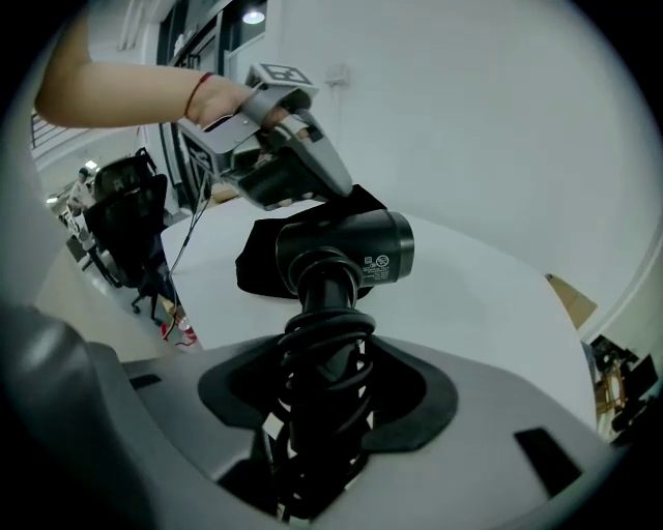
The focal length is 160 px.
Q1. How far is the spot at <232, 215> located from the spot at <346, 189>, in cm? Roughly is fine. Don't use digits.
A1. forty-five centimetres

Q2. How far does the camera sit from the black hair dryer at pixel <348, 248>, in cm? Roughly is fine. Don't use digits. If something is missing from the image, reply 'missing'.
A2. thirteen centimetres

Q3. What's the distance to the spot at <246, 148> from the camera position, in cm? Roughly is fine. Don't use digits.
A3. eleven centimetres

